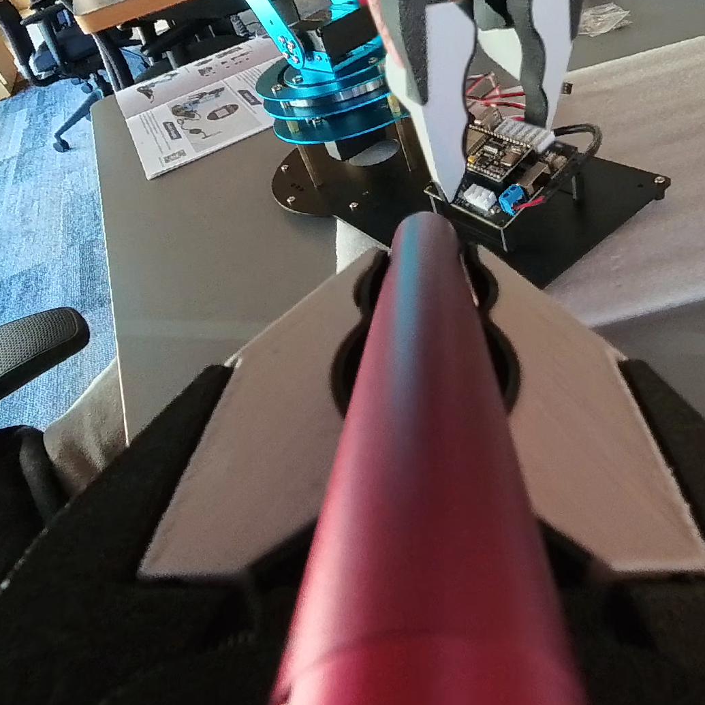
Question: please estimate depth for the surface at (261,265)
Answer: 362 millimeters

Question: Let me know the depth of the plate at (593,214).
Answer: 271 millimeters

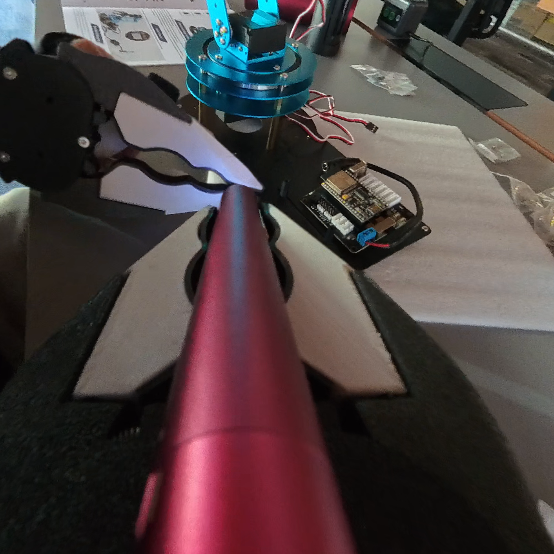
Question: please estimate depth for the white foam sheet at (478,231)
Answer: 311 millimeters

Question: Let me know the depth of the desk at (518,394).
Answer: 233 millimeters

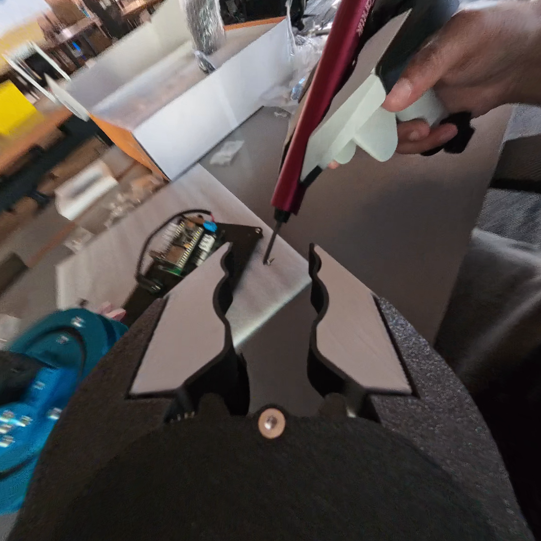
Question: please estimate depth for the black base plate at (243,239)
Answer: 266 millimeters

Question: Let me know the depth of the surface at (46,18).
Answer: 4554 millimeters

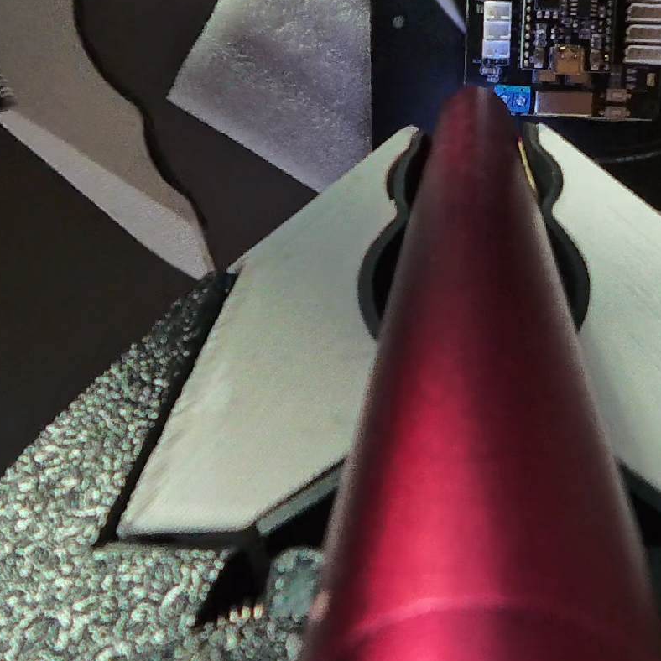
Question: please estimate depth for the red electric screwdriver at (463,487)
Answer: 46 millimeters

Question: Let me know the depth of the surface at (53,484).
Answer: 79 millimeters

